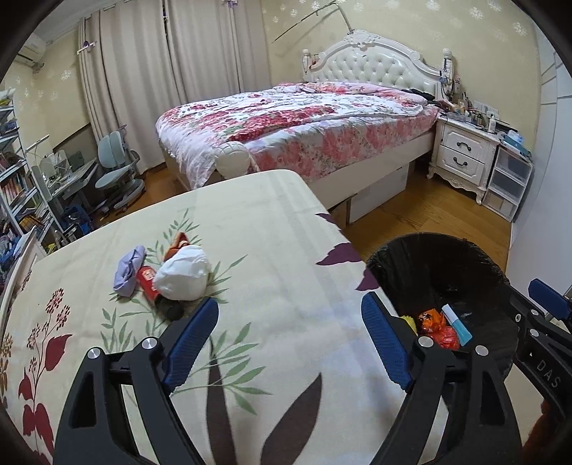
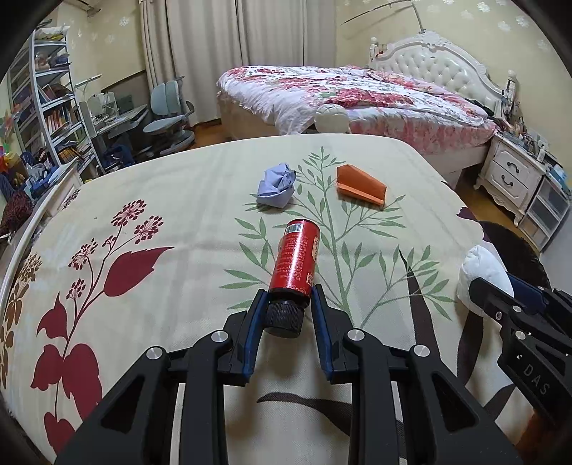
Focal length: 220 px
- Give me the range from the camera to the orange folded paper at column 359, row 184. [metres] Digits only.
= 0.216
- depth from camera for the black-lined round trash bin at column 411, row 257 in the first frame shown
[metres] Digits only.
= 0.312
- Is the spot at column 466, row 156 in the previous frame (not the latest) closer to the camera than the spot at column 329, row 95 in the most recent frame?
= No
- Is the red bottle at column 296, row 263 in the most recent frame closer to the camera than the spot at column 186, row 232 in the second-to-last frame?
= Yes
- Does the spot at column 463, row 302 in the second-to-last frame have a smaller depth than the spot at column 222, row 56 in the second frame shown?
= Yes
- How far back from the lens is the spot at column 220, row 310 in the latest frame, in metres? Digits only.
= 0.142
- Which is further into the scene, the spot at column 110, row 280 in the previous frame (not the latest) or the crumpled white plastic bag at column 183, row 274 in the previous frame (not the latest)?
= spot at column 110, row 280 in the previous frame (not the latest)
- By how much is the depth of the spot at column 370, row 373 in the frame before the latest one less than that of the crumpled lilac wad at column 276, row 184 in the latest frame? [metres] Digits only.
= 0.088
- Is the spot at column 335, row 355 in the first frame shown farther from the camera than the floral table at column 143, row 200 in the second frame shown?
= No
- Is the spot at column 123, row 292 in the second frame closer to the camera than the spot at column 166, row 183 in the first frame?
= Yes
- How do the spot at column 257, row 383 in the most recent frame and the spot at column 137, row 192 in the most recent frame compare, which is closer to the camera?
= spot at column 257, row 383 in the most recent frame
